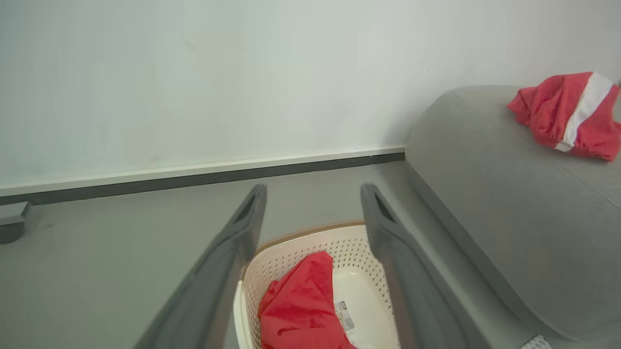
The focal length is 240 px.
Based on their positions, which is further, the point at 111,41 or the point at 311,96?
the point at 311,96

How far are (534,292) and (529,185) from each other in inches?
7.38

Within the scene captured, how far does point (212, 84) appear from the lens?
0.482 metres

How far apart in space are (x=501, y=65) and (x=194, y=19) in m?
0.861

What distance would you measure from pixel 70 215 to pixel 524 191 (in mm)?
923

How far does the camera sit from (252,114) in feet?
1.839

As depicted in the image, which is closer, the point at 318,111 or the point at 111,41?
the point at 111,41

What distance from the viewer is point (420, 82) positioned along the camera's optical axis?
0.663m

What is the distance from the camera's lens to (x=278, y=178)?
28.46 inches

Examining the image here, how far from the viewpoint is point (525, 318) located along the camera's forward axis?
431 mm

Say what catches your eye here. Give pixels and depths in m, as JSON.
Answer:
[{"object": "basket", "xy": [285, 255], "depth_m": 0.427}, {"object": "garment", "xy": [300, 306], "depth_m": 0.394}]

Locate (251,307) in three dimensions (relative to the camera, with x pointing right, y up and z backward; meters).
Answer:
(-0.089, -0.213, -0.362)

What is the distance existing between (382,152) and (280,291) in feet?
1.777

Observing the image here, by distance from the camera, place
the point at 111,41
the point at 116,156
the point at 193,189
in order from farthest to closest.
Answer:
the point at 193,189
the point at 116,156
the point at 111,41

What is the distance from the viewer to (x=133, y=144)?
0.507 metres

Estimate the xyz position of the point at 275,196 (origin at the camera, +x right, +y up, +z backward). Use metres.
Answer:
(-0.093, -0.077, -0.665)

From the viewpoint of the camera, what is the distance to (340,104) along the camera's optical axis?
2.055 feet

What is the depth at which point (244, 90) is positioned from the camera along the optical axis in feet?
1.690
